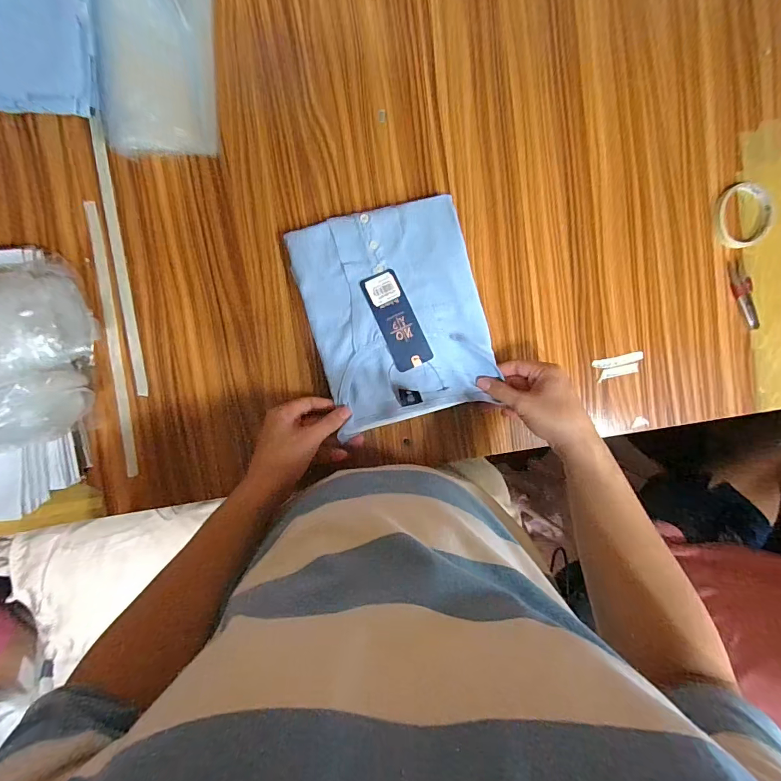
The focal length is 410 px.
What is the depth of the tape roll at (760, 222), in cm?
56.4
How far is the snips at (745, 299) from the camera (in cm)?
58.5
